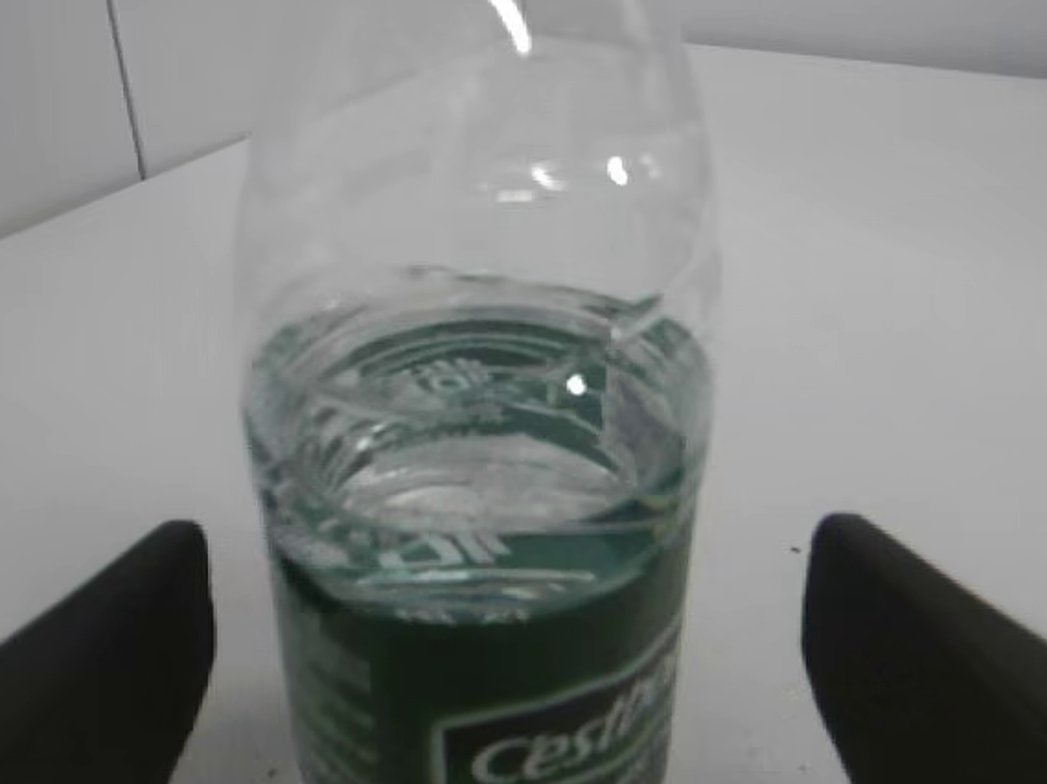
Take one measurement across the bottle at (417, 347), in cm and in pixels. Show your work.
True size ≈ 15.0 cm
Endpoints: (243, 347), (709, 347)
Size in pixels = 709 - 243 = 466 px
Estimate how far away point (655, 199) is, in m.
0.398
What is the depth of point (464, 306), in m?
0.307
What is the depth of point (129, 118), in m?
0.410
